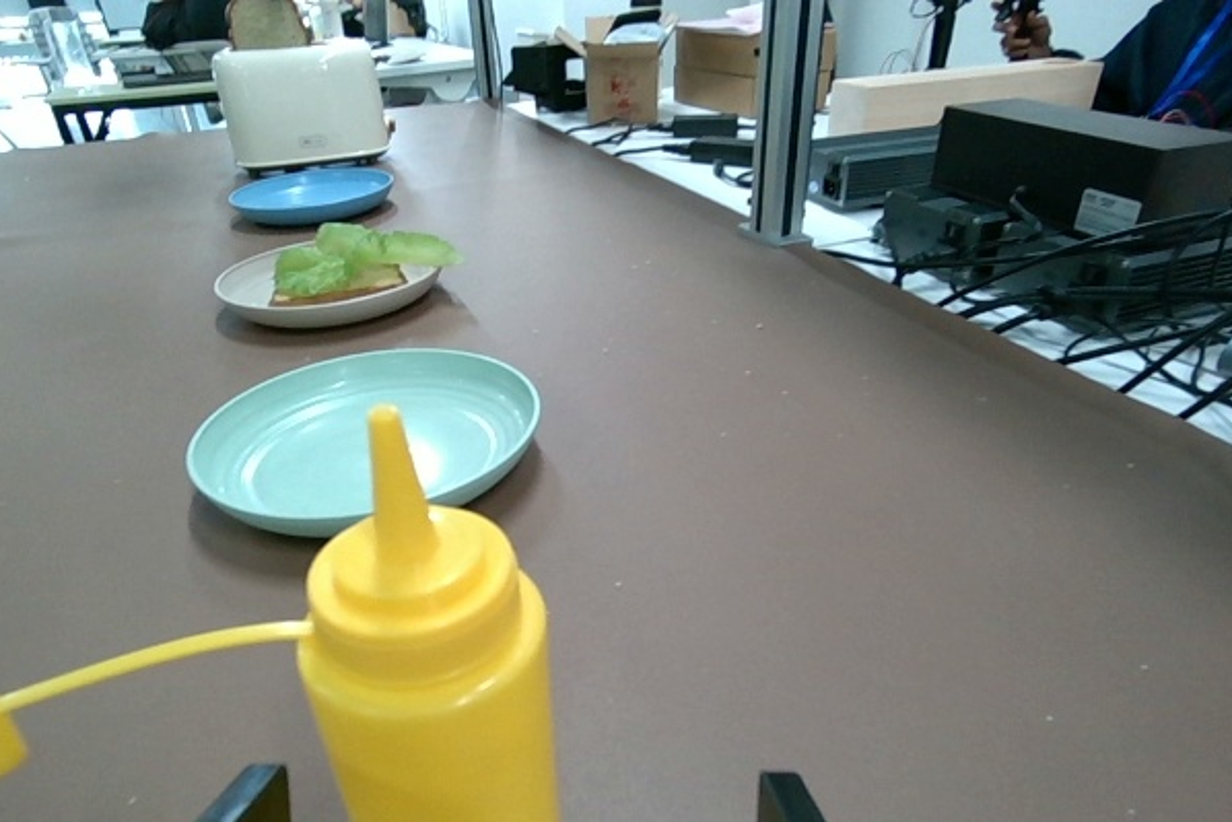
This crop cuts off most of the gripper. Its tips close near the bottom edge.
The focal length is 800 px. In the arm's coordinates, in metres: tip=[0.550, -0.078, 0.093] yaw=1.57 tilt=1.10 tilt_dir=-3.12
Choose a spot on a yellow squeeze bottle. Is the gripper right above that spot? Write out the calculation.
Yellow squeeze bottle: pixel (425, 647)
Spot straight below the gripper: (531, 788)
Error right in the image ≈ -0.013 m
Error up in the image ≈ -0.006 m (measured parallel to the ground, though from here the point appears above the landing spot)
Image right, in the arm's axes = (cos(yaw), sin(yaw)) = (cos(1.57), sin(1.57)) = (0.001, 1.000)
Image up, in the arm's axes = (-sin(yaw), cos(yaw)) = (-1.000, 0.001)
Move = error right * image right + error up * image up = -0.013 * (0.001, 1.000) + (-0.006) * (-1.000, 0.001) = (0.006, -0.013) m
Target = tip + move = (0.550, -0.078) + (0.006, -0.013) = (0.556, -0.091) m
Length of the move = sqrt(0.006^2 + (-0.013)^2) = 0.014 m
Lined up (within 0.02 m)? 0.014 < 0.02, so yes
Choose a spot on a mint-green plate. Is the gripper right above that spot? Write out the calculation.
Mint-green plate: pixel (279, 458)
Spot straight below the gripper: (531, 788)
Error right in the image ≈ -0.169 m
Error up in the image ≈ 0.301 m
Image right, in the arm's axes = (cos(yaw), sin(yaw)) = (cos(1.57), sin(1.57)) = (0.001, 1.000)
Image up, in the arm's axes = (-sin(yaw), cos(yaw)) = (-1.000, 0.001)
Move = error right * image right + error up * image up = -0.169 * (0.001, 1.000) + 0.301 * (-1.000, 0.001) = (-0.301, -0.169) m
Target = tip + move = (0.550, -0.078) + (-0.301, -0.169) = (0.249, -0.247) m
Length of the move = sqrt((-0.301)^2 + (-0.169)^2) = 0.345 m
Lined up (within 0.02 m)? 0.345 >= 0.02, so no
